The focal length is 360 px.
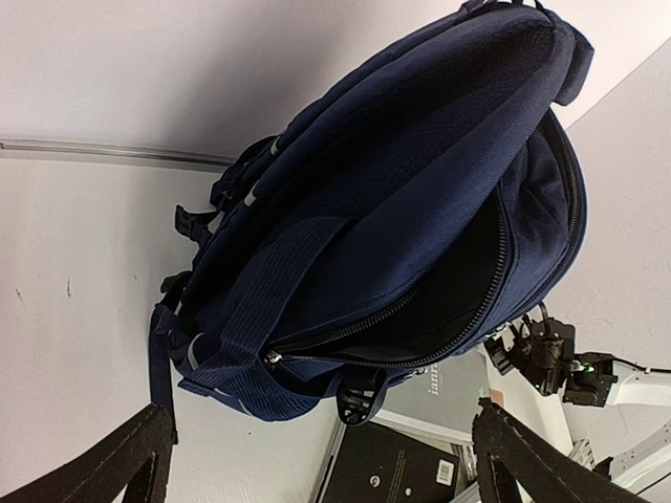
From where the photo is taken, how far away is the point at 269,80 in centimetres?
46.1

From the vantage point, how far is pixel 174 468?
0.29 m

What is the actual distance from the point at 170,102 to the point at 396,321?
0.44 metres

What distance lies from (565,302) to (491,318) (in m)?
0.83

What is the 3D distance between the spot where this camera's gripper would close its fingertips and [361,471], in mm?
366

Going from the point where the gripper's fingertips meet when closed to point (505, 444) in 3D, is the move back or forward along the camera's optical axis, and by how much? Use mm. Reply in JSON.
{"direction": "back", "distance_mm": 20}

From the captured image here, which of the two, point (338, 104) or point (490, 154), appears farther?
point (338, 104)

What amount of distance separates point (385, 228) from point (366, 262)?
0.053 ft

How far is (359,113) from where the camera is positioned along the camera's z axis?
18.6 cm

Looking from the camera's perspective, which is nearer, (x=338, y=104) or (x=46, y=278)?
(x=338, y=104)

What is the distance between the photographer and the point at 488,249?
13.2 centimetres

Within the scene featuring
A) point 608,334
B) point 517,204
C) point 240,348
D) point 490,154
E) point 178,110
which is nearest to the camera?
point 490,154

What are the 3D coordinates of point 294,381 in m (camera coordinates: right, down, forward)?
(-0.020, 0.085, 0.209)

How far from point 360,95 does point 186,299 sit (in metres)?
0.24

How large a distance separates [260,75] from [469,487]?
0.67m

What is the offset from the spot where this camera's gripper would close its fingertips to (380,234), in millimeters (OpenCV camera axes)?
(22, -56, 53)

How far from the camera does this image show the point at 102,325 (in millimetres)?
331

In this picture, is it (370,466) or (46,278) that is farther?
(370,466)

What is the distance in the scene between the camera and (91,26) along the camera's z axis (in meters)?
0.30

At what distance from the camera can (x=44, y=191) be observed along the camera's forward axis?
0.36 m

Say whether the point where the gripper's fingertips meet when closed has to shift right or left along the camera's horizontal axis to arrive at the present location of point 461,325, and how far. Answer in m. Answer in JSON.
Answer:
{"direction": "right", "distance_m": 0.053}

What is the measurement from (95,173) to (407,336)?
0.46 m

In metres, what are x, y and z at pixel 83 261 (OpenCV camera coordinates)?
(-0.285, 0.020, 0.352)

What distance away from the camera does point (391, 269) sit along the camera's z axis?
14.1cm

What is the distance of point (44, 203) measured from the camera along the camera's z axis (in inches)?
13.87

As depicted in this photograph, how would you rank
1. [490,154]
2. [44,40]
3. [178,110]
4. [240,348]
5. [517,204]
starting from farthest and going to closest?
[178,110]
[44,40]
[240,348]
[517,204]
[490,154]

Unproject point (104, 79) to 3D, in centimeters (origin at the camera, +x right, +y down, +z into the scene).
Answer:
(-28.7, -21.4, 36.6)
